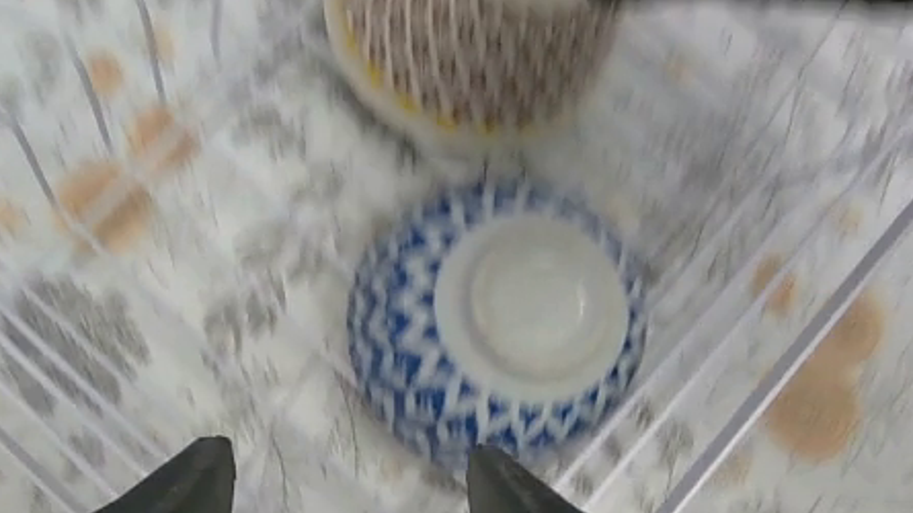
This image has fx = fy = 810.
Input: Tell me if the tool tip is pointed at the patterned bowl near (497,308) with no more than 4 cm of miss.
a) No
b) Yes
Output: a) No
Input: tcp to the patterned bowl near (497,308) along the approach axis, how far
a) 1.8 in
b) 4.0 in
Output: b) 4.0 in
